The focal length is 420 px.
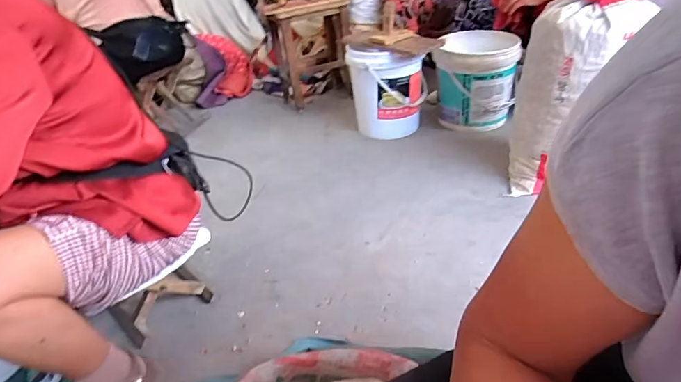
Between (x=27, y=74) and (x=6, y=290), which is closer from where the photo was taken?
(x=6, y=290)

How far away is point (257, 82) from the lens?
2.329 metres

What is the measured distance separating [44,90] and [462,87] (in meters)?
1.257

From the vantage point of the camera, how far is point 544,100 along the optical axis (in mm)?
1149

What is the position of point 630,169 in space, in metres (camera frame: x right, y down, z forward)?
(0.132, -0.010, 0.190)

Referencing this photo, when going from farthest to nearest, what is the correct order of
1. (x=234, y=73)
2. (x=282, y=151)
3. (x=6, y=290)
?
1. (x=234, y=73)
2. (x=282, y=151)
3. (x=6, y=290)

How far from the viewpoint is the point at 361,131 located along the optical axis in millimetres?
1790

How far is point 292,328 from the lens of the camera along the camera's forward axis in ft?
3.072

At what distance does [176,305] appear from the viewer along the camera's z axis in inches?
40.30

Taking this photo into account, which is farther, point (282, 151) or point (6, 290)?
point (282, 151)

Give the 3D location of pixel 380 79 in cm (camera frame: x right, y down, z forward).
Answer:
(14.2, -38.8, 149.9)

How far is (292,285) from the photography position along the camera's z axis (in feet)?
3.475

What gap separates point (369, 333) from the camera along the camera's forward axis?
0.896 metres

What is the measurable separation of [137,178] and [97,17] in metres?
1.106

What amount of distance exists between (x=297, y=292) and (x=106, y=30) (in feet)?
4.027

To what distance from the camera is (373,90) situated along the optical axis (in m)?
1.555

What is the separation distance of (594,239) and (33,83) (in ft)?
2.400

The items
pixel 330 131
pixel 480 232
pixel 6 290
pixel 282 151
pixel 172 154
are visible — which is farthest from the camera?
pixel 330 131

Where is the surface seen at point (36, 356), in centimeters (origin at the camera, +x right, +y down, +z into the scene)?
(-43.9, 24.1, 62.1)

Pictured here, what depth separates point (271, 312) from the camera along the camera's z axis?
994 mm

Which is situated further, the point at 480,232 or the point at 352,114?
the point at 352,114

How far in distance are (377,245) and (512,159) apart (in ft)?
1.795

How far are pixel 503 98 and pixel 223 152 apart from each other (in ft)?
3.445
